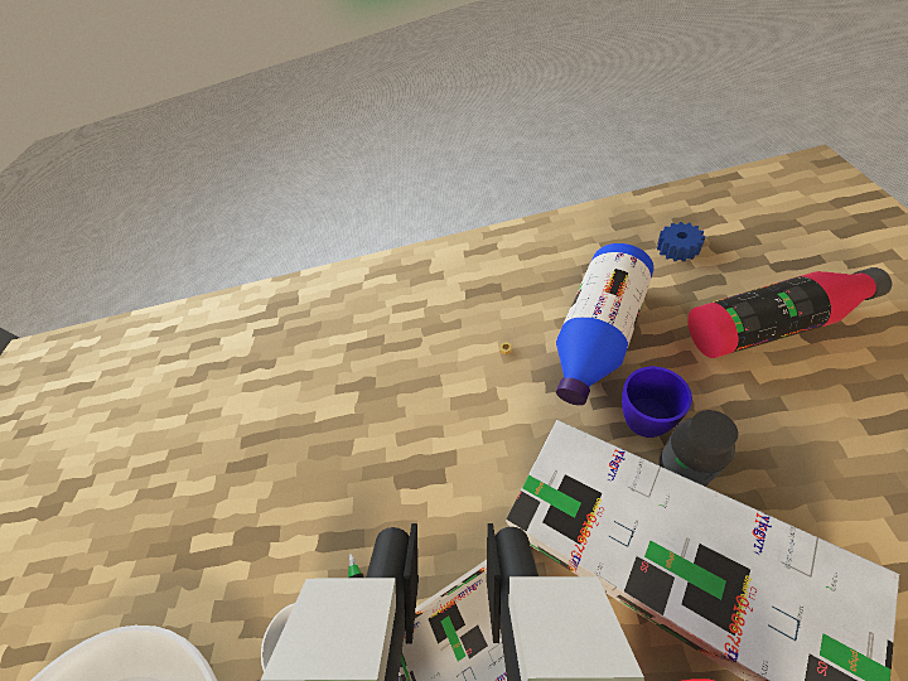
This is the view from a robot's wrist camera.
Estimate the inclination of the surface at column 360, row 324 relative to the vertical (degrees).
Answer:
approximately 90°
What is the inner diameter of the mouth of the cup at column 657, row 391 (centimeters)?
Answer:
approximately 5 centimeters
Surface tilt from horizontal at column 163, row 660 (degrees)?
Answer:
approximately 19°
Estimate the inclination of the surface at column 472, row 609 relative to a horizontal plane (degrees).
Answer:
approximately 0°
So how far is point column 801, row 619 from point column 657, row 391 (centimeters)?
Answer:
approximately 19 centimeters
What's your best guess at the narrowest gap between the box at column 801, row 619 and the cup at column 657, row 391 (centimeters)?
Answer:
approximately 4 centimeters
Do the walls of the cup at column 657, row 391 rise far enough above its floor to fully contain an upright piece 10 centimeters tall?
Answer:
no
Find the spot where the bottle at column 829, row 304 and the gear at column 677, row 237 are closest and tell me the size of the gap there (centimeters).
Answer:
approximately 9 centimeters
